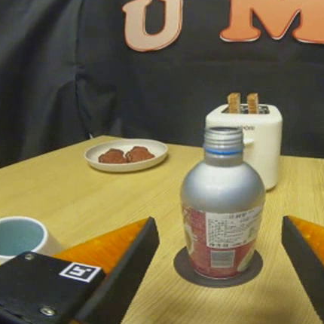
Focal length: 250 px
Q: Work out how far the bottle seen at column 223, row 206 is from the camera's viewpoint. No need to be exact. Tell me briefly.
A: 180 mm or so.
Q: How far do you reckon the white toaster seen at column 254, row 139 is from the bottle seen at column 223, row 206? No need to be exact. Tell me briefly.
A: Roughly 237 mm in a straight line.
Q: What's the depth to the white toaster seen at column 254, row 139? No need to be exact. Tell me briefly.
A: About 377 mm from the camera.
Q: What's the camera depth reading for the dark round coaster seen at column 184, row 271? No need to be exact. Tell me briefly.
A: Roughly 261 mm from the viewpoint.
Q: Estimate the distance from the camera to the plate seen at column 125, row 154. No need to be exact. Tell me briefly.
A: Roughly 620 mm.
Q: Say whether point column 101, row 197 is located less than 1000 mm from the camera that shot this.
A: yes
